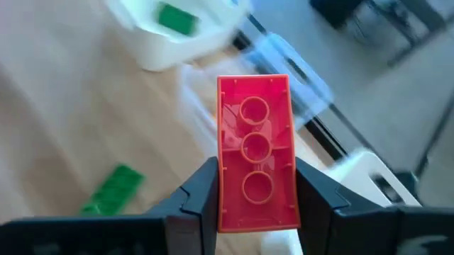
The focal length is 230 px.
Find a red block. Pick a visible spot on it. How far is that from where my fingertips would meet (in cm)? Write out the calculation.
Where the fingertips would meet: pixel (252, 167), depth ≈ 10.9 cm
Red block: pixel (255, 151), depth ≈ 9.5 cm
Forward = object depth - fingertip depth = 9.5 - 10.9 = -1.4 cm
Right of the fingertips ≈ 0.0 cm
Down from the fingertips ≈ -0.9 cm
Total distance = √(forward² + right² + down²) = √((-1.4)² + 0.0² + (-0.9)²) = 1.7 cm
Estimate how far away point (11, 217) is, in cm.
21.0
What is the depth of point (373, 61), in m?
2.48
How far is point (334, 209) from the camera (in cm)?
6.1
